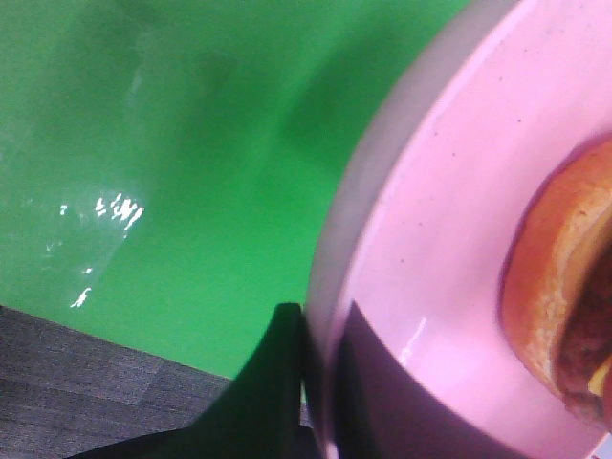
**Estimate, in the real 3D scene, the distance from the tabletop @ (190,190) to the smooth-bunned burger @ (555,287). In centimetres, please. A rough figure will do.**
15

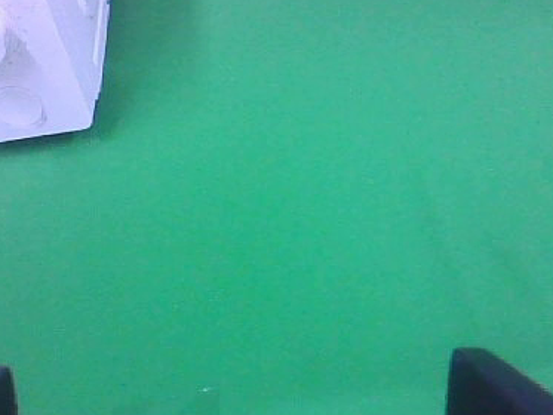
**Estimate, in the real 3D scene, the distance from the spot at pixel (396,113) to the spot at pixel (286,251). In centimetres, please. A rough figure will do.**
14

